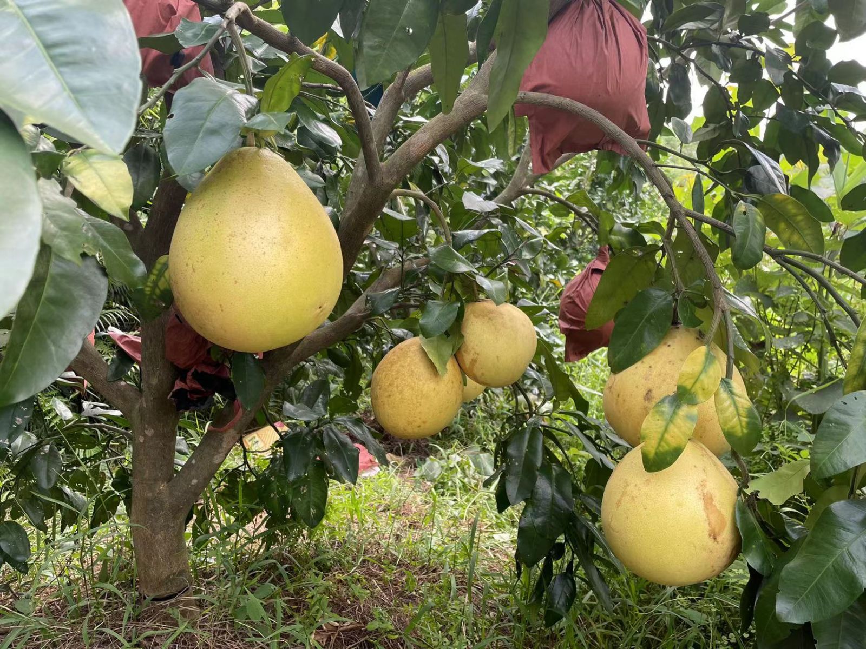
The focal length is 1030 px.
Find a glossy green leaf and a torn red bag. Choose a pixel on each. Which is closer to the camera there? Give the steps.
Glossy green leaf: at (448, 56), depth ≈ 102.1 cm
Torn red bag: at (578, 311), depth ≈ 172.0 cm
Compare the depths: 102.1 < 172.0
Answer: glossy green leaf
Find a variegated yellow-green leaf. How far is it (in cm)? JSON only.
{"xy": [667, 432], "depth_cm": 95.6}
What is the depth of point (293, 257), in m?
0.937
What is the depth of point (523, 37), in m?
0.896
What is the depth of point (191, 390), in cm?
139.7
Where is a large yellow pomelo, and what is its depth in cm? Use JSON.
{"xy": [254, 255], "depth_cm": 92.4}
